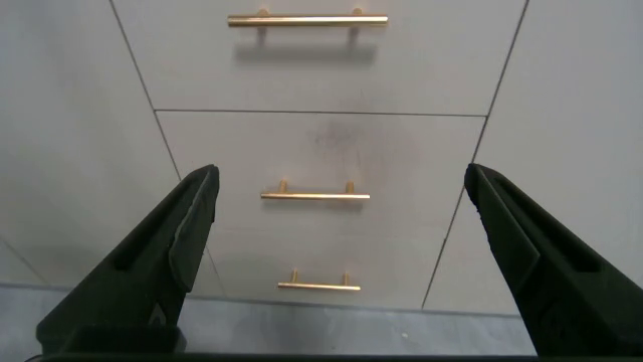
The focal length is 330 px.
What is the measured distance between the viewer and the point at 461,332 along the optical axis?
2.403 feet

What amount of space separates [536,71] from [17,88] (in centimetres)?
63.3

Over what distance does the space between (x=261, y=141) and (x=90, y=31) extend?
223mm

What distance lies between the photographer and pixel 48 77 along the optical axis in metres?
0.397

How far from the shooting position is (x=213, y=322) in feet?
2.508

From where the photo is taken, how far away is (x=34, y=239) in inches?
26.27

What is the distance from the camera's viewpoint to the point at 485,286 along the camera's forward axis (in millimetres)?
678

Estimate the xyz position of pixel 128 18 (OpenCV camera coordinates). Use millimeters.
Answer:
(-202, -171, 344)

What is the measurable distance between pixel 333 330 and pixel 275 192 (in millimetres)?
410

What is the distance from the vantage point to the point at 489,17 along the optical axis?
1.105 feet

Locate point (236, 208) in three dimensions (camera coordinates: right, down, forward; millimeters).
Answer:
(-139, 47, 549)

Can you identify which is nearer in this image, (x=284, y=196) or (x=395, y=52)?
(x=395, y=52)

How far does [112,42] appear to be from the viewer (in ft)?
1.185

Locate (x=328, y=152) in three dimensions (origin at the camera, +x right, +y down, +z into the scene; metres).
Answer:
(0.012, -0.040, 0.463)

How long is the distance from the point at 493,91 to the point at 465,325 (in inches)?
22.36

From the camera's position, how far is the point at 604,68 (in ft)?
1.213

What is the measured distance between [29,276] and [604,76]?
3.841ft

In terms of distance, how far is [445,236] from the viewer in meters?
0.585

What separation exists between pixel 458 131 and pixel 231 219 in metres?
0.387

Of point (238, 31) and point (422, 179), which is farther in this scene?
point (422, 179)
